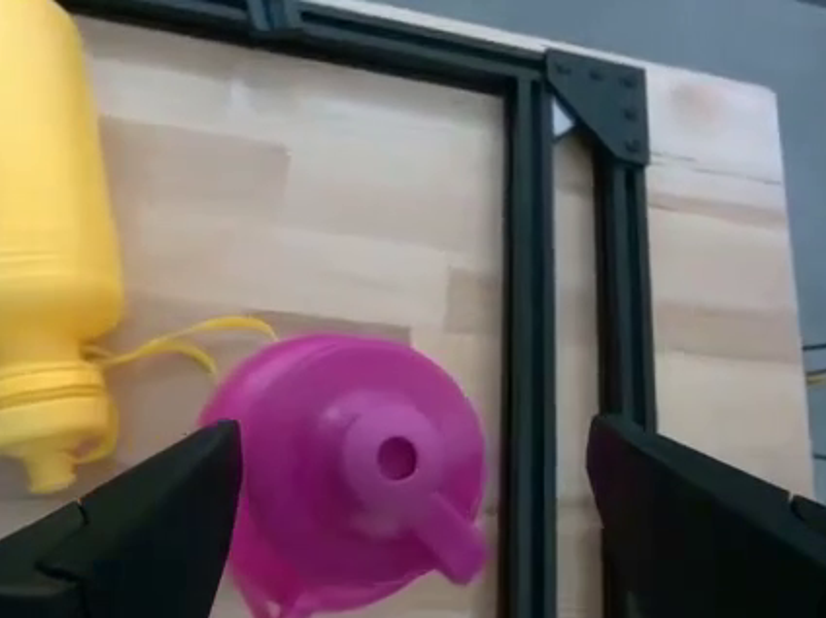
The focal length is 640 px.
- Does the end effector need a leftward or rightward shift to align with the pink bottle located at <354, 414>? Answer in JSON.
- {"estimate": "left"}
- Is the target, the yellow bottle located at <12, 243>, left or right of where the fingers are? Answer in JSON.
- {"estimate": "left"}
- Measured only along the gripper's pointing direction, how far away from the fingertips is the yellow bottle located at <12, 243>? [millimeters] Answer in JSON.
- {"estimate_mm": 119}
